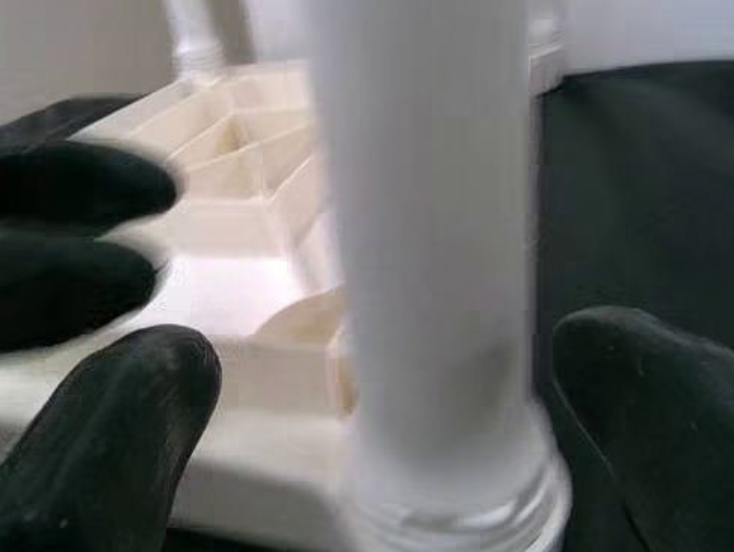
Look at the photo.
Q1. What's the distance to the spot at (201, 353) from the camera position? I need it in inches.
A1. Around 3.7 in

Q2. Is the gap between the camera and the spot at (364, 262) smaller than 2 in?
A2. No

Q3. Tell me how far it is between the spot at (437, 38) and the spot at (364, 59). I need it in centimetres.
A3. Around 1.0 cm

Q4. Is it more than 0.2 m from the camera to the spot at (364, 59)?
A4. No

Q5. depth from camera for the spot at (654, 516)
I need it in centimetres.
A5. Around 7.6 cm

